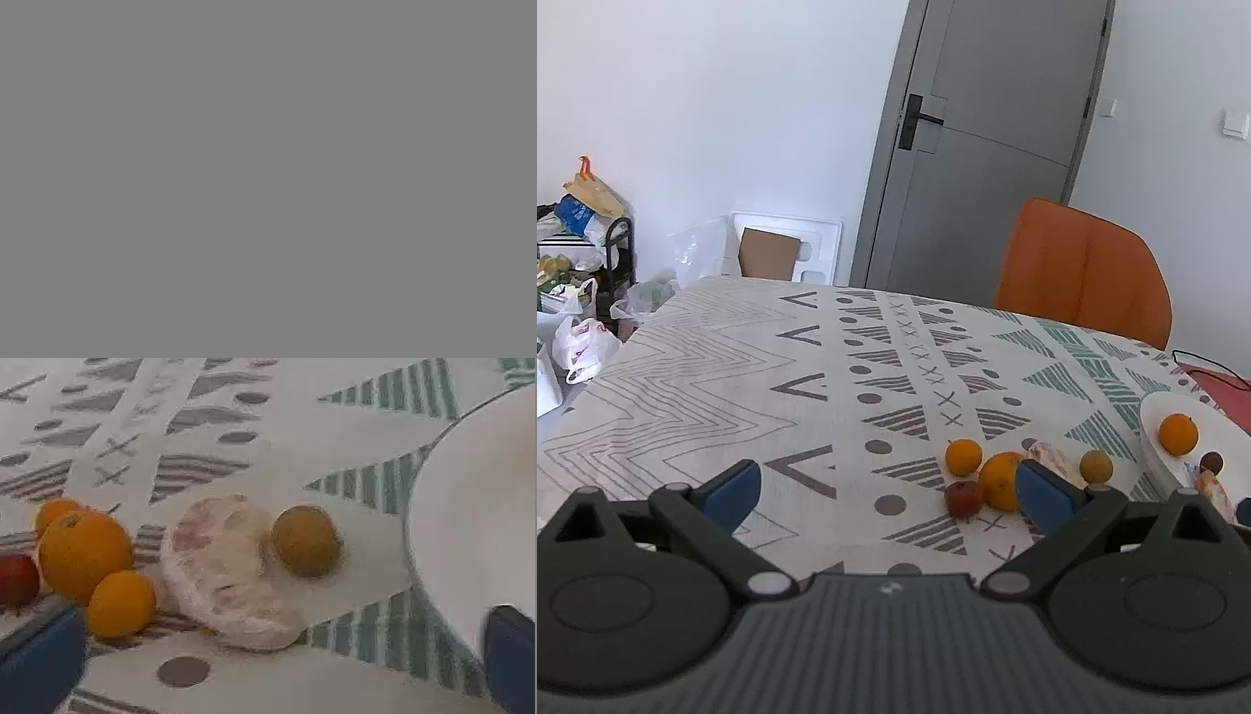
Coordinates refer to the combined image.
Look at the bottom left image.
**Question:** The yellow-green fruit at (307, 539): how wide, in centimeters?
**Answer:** 3.1 cm

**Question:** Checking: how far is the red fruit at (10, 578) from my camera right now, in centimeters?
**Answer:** 28.0 cm

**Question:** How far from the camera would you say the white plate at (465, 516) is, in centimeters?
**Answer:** 25.3 cm

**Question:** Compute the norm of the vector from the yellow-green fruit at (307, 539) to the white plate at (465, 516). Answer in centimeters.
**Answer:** 6.0 cm

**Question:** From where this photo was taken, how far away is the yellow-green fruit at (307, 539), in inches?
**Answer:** 10.7 in

